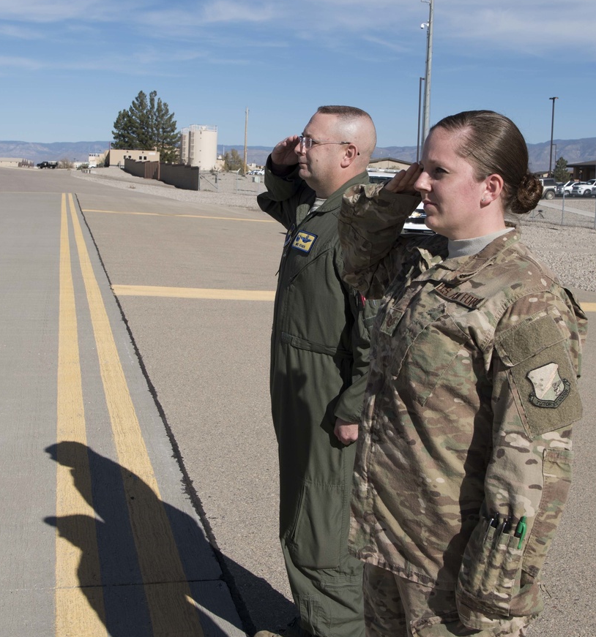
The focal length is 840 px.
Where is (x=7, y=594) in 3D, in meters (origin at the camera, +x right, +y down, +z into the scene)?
(-1.18, 1.12, 3.34)

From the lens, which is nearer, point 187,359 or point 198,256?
point 187,359

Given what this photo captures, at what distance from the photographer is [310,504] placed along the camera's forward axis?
114 inches

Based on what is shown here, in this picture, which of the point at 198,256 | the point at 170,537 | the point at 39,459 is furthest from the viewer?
the point at 198,256

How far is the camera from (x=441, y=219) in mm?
1966

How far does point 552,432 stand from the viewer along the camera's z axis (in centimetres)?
173

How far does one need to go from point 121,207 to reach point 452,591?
2517 centimetres

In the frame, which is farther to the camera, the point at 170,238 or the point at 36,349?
the point at 170,238

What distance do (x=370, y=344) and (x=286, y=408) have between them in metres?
0.41

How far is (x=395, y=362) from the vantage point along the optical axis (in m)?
1.96

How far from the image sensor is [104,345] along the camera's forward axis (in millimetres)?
7458

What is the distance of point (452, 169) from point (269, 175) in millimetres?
1548

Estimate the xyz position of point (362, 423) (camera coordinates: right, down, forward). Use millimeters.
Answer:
(161, 260, 2076)

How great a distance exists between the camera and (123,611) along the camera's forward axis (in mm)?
3256

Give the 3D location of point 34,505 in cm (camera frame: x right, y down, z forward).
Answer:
(-133, 95, 417)

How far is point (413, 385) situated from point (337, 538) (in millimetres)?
1178

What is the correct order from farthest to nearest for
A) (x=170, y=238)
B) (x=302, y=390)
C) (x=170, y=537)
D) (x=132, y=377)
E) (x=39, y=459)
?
(x=170, y=238), (x=132, y=377), (x=39, y=459), (x=170, y=537), (x=302, y=390)

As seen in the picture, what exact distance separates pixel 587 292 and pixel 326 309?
11201 mm

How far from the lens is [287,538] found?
297 centimetres

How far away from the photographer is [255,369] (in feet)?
23.4

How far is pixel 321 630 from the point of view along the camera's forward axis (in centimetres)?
294

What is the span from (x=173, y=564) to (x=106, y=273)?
27.8 feet

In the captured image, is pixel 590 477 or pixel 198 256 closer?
pixel 590 477
